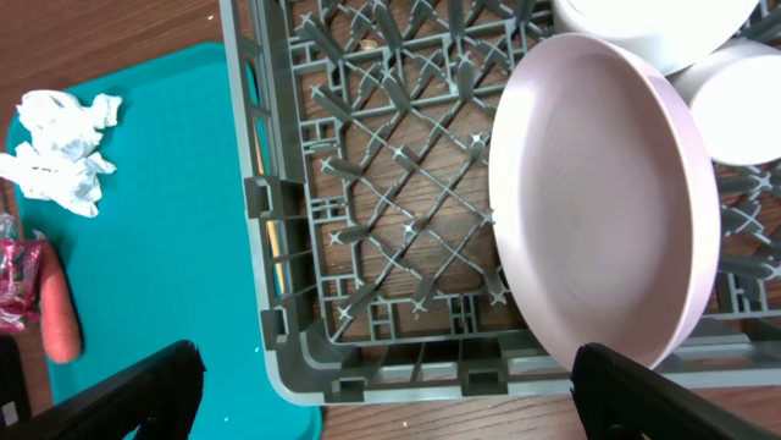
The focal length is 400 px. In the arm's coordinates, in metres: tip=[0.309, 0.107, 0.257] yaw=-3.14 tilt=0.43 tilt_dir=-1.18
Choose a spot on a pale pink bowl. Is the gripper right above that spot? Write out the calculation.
Pale pink bowl: at (603, 187)
Spot straight below the gripper: (439, 249)
Error right in the image ≈ 0.095 m
Error up in the image ≈ 0.049 m
Image right, in the arm's axes = (cos(yaw), sin(yaw)) = (cos(-3.14), sin(-3.14)) = (-1.000, -0.002)
Image up, in the arm's axes = (-sin(yaw), cos(yaw)) = (0.002, -1.000)
Move = error right × image right + error up × image up = 0.095 × (-1.000, -0.002) + 0.049 × (0.002, -1.000) = (-0.095, -0.049) m
Target = tip + move = (0.309, 0.107) + (-0.095, -0.049) = (0.214, 0.058) m
Distance to move = √((-0.095)² + (-0.049)²) = 0.107 m
Lined up (within 0.02 m)? 0.107 ≥ 0.02, so no
